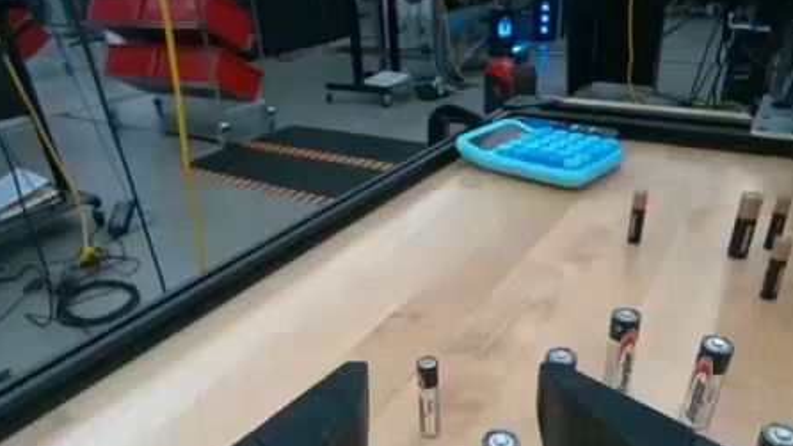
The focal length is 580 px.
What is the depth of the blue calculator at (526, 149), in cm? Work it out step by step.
Physical span ≈ 17.0 cm
Endpoints: (457, 141), (619, 162)
Span in pixels = √((619 − 457)² + (162 − 141)²) = 163 px
Distance = focal length × physical span / span in pixels = 580 × 17.0 / 163 = 60.5 cm
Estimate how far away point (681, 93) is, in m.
3.86
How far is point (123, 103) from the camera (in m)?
4.54
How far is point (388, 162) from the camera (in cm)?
323.5
